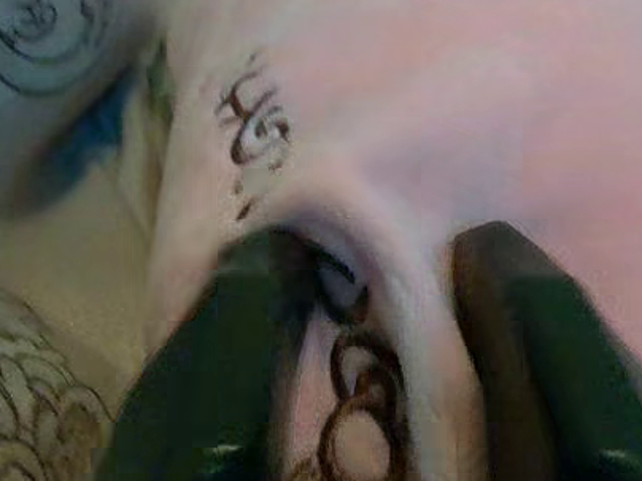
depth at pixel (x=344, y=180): 0.097 meters.
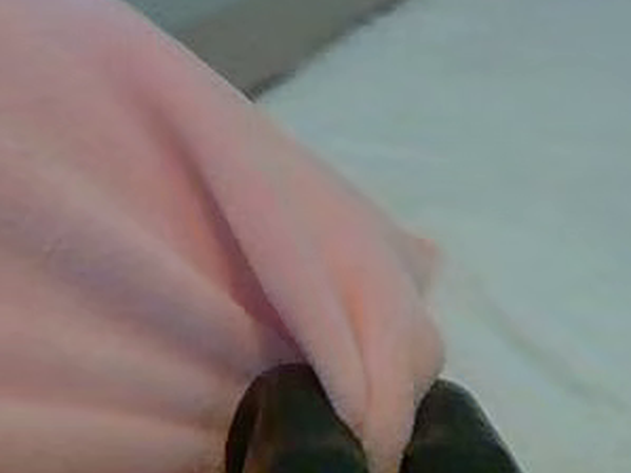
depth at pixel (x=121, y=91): 0.111 meters.
